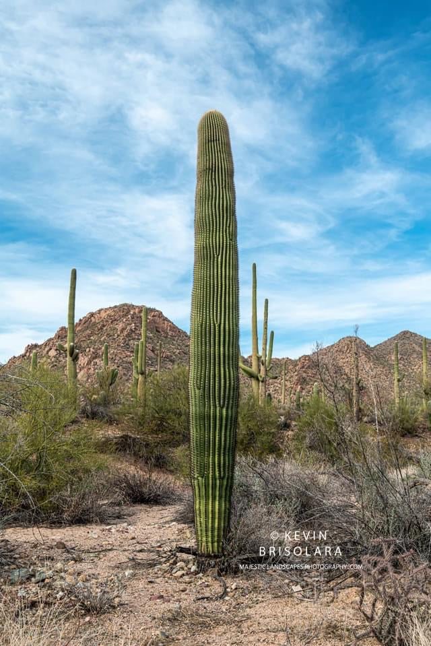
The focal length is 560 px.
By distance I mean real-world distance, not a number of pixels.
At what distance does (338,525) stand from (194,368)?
228cm

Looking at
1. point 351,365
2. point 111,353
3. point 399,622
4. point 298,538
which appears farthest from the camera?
point 111,353

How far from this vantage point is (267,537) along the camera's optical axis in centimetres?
643

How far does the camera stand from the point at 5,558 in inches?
247

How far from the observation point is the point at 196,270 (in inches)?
267

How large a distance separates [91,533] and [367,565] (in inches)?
204

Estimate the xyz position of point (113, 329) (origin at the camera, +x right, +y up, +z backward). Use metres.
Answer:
(-8.61, -0.57, -47.34)

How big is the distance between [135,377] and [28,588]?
16.1 m

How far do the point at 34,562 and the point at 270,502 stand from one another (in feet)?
10.3

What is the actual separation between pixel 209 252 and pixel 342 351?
1067 inches

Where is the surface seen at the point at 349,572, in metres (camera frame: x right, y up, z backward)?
(1.33, -2.49, -5.58)

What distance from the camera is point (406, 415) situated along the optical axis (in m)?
20.8

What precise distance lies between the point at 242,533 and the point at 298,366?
39160 mm

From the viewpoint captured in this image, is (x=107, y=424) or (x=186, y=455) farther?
(x=107, y=424)

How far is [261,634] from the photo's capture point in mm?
4332

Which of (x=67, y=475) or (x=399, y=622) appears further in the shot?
(x=67, y=475)

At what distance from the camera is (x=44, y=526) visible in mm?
8516

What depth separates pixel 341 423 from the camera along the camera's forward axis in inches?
213

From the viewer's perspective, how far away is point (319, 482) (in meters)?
8.13

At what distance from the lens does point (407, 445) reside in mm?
18156

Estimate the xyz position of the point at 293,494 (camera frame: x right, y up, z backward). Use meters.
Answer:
(1.03, -2.27, -7.41)

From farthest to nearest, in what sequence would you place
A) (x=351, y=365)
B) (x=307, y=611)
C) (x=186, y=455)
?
(x=186, y=455) > (x=351, y=365) > (x=307, y=611)

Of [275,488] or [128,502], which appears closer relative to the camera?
[275,488]
